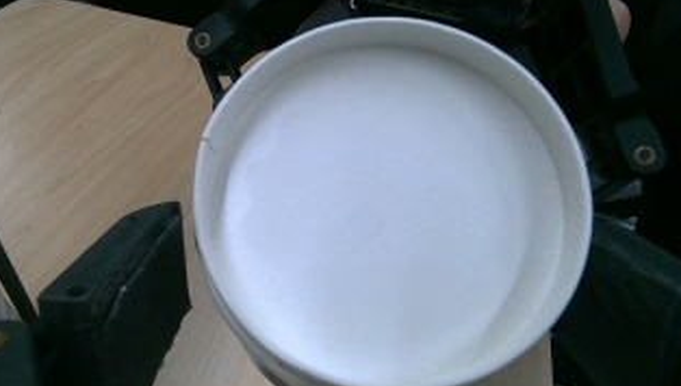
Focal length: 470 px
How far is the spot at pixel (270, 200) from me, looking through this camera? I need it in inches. 2.7
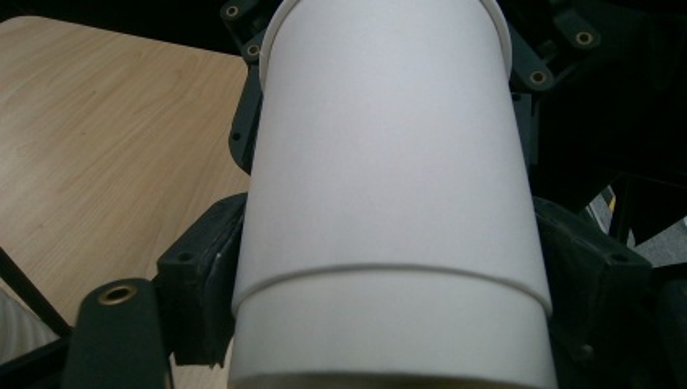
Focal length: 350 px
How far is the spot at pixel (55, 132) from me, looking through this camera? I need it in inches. 12.9
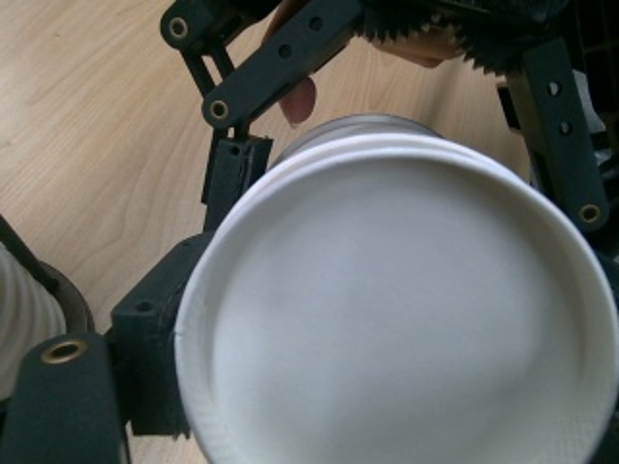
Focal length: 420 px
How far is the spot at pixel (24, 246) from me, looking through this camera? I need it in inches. 7.4
